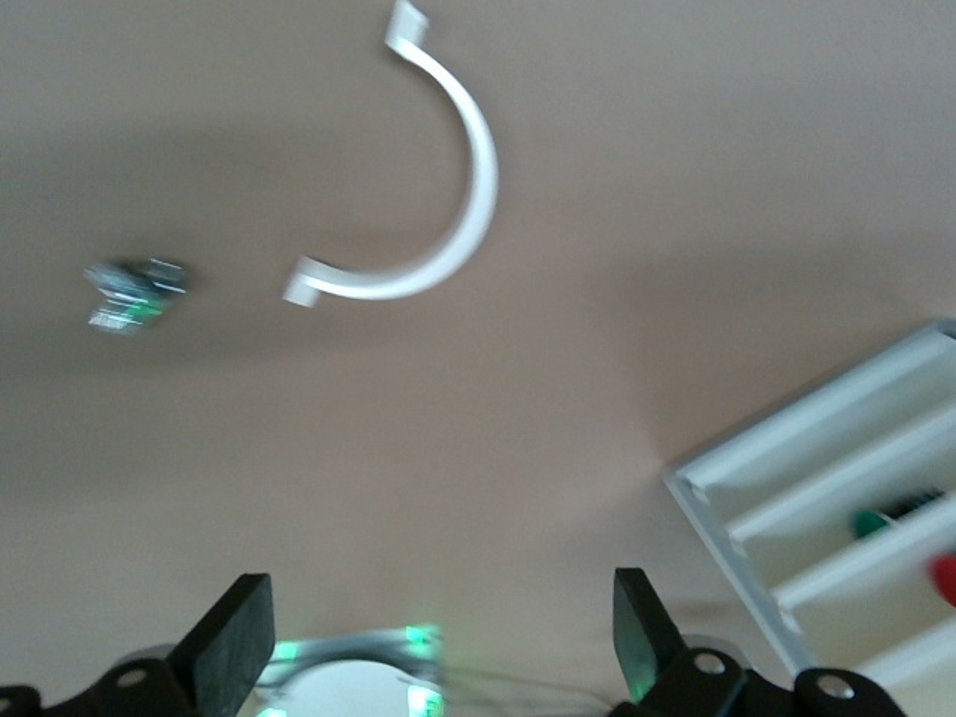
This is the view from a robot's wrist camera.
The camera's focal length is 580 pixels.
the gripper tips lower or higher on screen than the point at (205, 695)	higher
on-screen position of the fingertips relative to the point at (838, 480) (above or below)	below
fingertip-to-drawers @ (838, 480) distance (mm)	401
